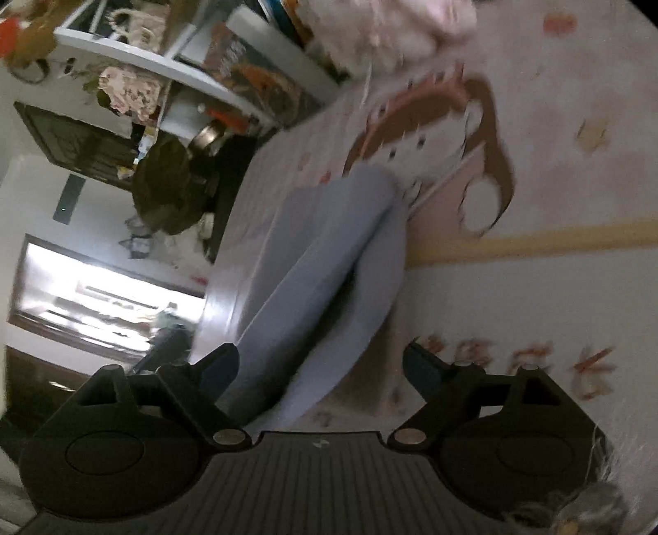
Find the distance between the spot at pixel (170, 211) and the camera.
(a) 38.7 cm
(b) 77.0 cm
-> (b)
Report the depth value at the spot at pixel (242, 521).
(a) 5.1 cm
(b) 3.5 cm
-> (b)
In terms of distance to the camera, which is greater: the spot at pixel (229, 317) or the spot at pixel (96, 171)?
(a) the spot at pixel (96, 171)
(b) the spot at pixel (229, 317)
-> (a)
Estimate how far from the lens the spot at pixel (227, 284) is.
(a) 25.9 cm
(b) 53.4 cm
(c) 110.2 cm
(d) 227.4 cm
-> (b)
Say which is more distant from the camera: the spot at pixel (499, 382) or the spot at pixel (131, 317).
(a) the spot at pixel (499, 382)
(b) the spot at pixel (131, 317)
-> (b)
